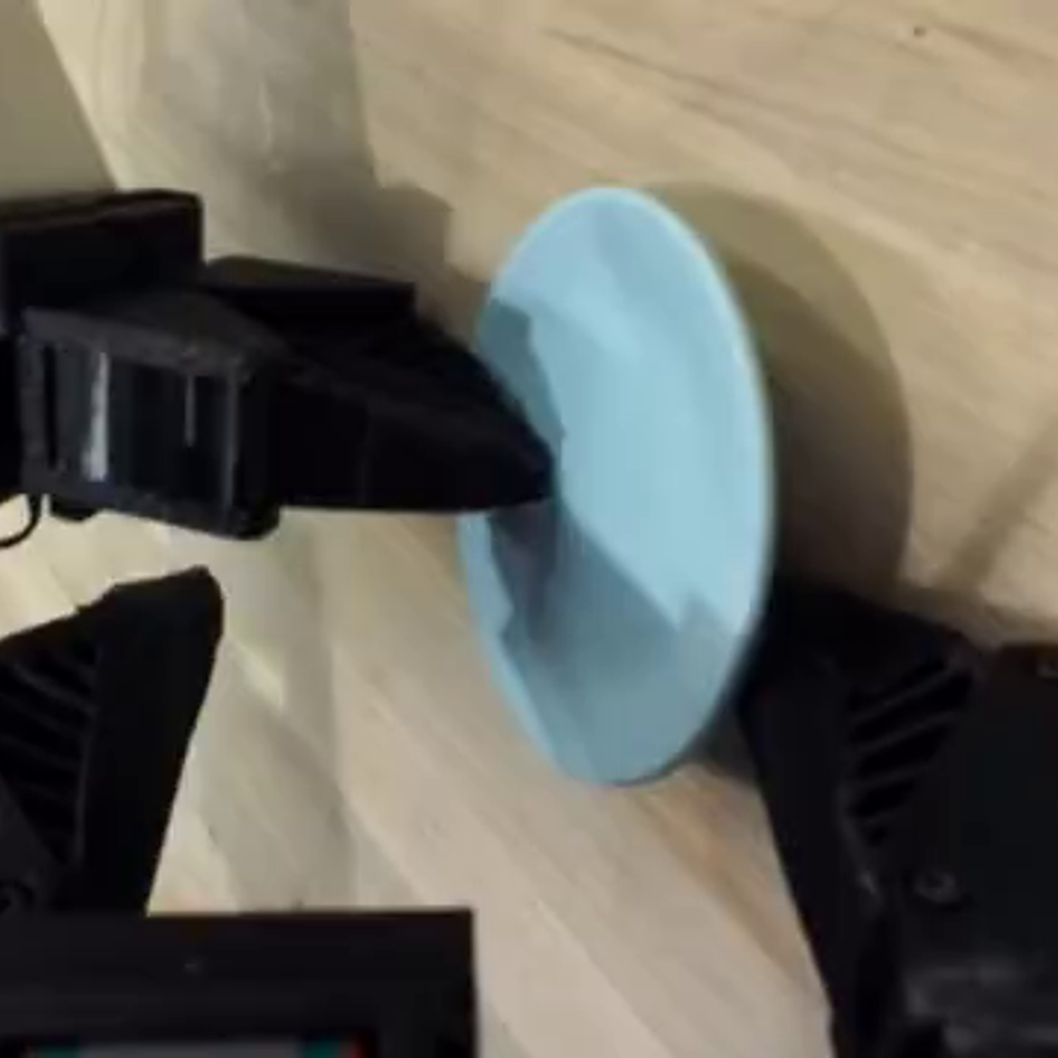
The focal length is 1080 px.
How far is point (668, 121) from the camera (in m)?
0.209
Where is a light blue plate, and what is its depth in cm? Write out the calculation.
Pixel: (615, 574)
Endpoints: (618, 189), (618, 780)
Size in pixels = 780 − 189 = 591 px
Physical size ≈ 10.8 cm
Depth = focal length × physical size / size in pixels = 1080 × 10.8 / 591 = 19.7 cm
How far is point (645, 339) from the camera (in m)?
0.195
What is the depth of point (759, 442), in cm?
16.0
